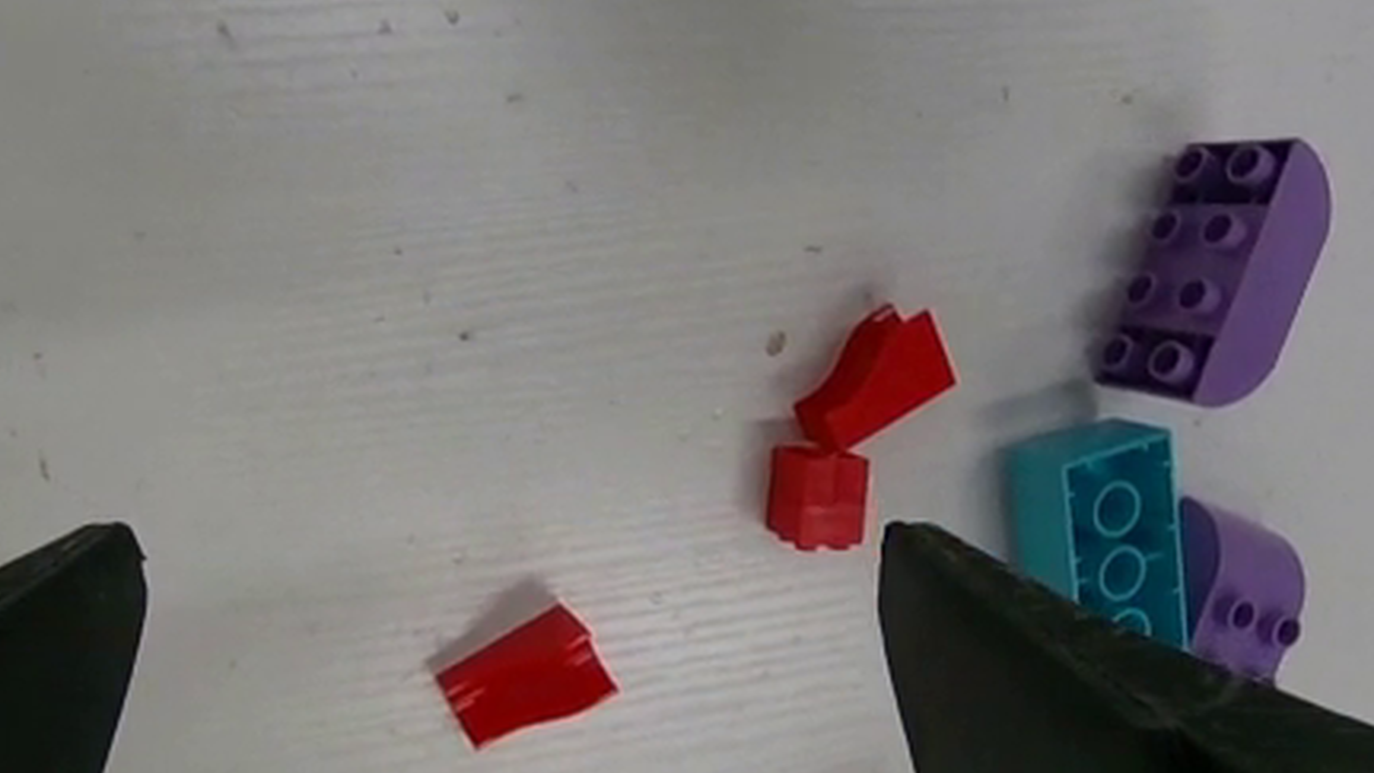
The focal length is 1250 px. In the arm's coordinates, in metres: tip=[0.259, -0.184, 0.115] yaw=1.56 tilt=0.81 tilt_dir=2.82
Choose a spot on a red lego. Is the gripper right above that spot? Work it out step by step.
Red lego: at (535, 675)
Where the gripper would land: (357, 429)
Gap right in the image ~ 0.035 m
Gap up in the image ~ -0.053 m
Image right, in the arm's axes = (cos(yaw), sin(yaw)) = (cos(1.56), sin(1.56)) = (0.011, 1.000)
Image up, in the arm's axes = (-sin(yaw), cos(yaw)) = (-1.000, 0.011)
Move = gap right * image right + gap up * image up = 0.035 * (0.011, 1.000) + (-0.053) * (-1.000, 0.011) = (0.053, 0.034) m
Goal = tip + move = (0.259, -0.184) + (0.053, 0.034) = (0.312, -0.150) m
Length of the move = sqrt(0.053**2 + 0.034**2) = 0.063 m
Lined up (within 0.02 m)? 0.063 >= 0.02, so no
